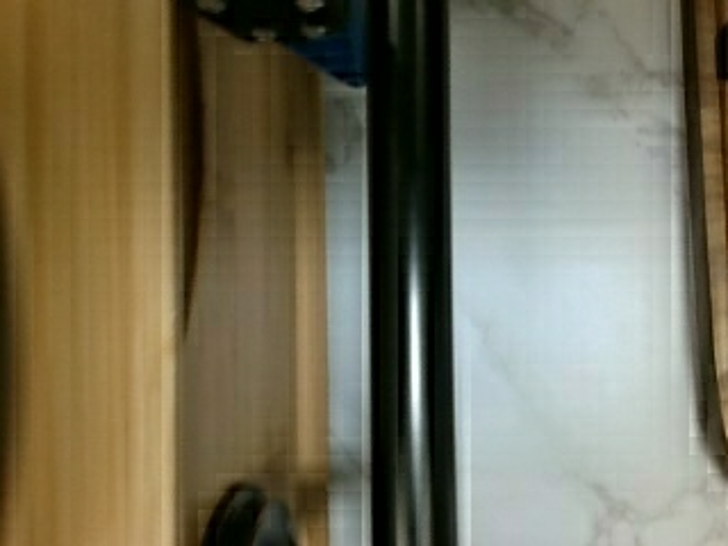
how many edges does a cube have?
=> a cube has twelve edges.
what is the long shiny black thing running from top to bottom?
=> it's a glossy black bar or tube.
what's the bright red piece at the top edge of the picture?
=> it's actually blue and black rather than red, and it has what look like shiny bolt heads on it.
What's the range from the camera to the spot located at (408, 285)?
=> 0.168 m.
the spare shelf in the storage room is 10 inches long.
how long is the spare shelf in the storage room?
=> the spare shelf is 10 inches long.
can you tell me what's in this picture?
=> it's a blurry close-up of light wood on the left, a shiny black bar near the middle, a white marbled surface, and a bit of a wooden object at the right edge.
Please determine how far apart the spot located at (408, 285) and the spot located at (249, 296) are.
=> 0.047 m.
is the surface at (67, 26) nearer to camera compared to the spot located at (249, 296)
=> Yes.
